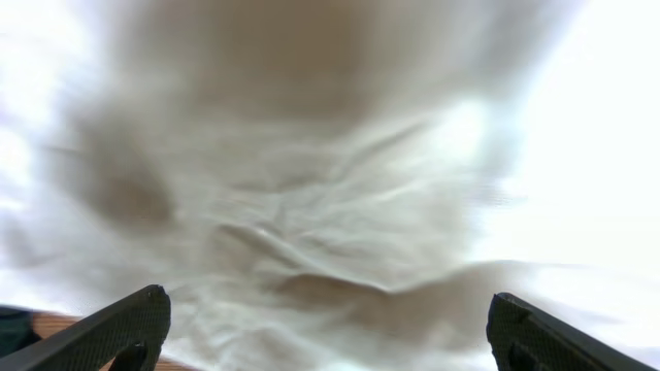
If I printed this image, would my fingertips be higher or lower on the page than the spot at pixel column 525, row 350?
higher
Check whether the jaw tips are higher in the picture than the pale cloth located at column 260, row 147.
no
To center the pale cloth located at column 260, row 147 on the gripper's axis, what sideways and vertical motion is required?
2.3 centimetres left, 3.5 centimetres up
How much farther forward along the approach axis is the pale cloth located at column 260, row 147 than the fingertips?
about 3.5 centimetres
